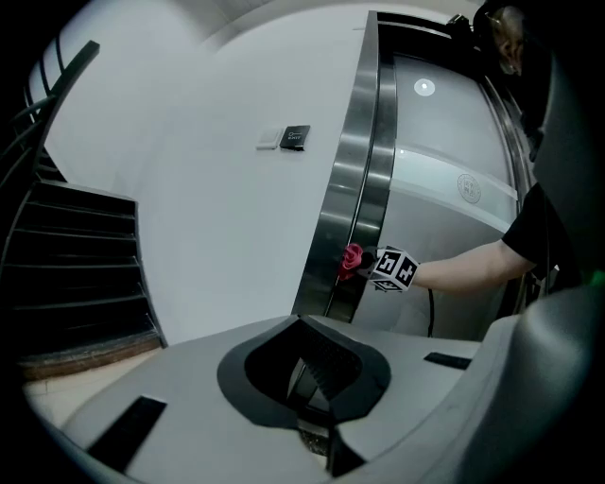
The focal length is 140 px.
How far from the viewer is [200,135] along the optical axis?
0.611 meters

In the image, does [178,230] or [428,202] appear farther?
[178,230]

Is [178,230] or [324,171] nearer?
[324,171]

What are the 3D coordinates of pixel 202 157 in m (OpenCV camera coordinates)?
(-0.487, -0.407, 0.572)

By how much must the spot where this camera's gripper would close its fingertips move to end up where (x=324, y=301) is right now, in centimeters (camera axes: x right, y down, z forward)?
(4.6, 8.6, 19.3)

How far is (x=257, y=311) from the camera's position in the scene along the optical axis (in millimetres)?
399

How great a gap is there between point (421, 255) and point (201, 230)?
0.841 meters

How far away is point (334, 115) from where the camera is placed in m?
0.362

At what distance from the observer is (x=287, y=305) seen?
14.46 inches

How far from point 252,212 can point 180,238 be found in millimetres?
478

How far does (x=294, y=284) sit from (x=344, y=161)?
0.336 m

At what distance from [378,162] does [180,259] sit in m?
0.970

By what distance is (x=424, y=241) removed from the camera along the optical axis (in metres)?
0.417

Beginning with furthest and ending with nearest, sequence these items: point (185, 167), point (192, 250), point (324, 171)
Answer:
point (185, 167), point (192, 250), point (324, 171)

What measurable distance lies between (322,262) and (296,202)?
0.584 ft

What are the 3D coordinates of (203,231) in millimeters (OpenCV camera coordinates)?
(-389, -32, 509)

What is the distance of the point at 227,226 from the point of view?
0.464m

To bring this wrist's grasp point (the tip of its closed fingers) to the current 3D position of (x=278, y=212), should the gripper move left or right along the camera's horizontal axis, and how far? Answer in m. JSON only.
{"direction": "left", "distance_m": 0.072}

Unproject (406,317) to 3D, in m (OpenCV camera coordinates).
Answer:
(0.390, 0.288, 0.414)

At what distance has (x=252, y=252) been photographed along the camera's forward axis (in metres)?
0.419

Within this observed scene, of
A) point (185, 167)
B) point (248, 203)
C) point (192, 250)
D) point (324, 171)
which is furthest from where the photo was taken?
point (185, 167)

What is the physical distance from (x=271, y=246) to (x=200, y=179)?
19.93 inches

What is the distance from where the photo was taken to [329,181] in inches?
12.81

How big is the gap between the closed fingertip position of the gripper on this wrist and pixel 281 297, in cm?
29.4

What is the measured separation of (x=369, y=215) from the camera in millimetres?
456

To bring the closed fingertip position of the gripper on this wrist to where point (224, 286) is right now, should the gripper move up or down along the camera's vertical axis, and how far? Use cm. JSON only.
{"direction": "down", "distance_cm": 11.4}

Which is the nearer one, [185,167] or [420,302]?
[420,302]
